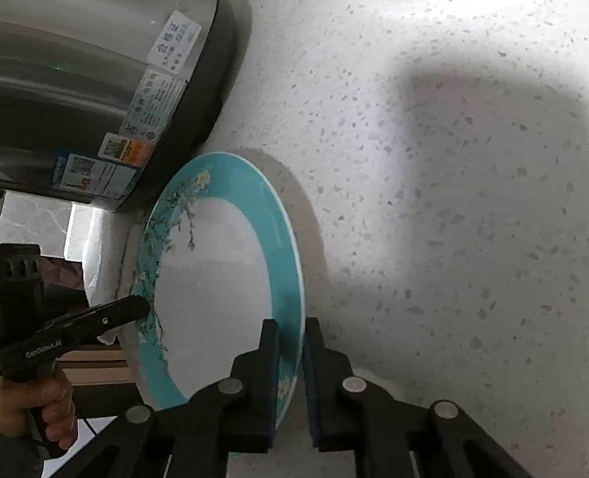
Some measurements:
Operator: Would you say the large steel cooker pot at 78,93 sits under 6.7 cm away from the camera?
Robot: No
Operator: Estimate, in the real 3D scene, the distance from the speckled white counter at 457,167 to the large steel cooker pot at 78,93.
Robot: 20.9 cm
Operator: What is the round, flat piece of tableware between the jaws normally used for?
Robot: Serving food
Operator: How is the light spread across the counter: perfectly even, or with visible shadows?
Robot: With visible shadows
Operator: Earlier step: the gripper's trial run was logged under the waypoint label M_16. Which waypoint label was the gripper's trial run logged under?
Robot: M_16
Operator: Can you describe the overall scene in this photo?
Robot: A black gripper is closing around the rim of a plate with a turquoise, flower-patterned border on a speckled pale counter. A shiny metallic appliance or container with several labels stands at the upper left. At the left edge, a hand holds another black handheld device.
